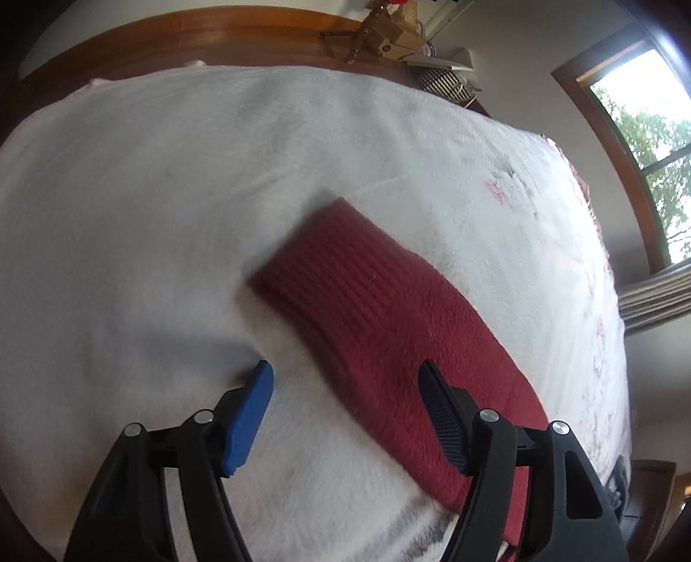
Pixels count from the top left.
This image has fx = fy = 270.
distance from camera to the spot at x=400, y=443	5.1 in
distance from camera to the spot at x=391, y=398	5.3 in
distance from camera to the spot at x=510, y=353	8.4 in
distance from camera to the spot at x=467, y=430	2.8 in
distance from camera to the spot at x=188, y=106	4.7 in
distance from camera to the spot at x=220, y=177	4.8 in
